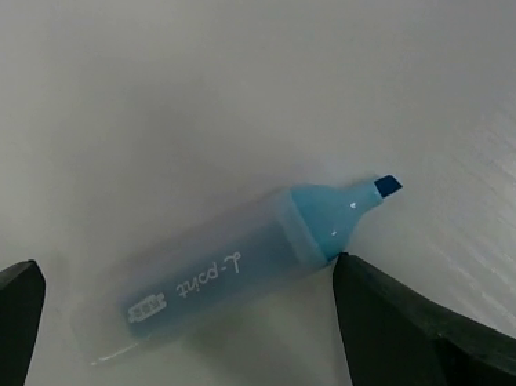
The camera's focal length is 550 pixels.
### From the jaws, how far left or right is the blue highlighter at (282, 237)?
1.0 inches right

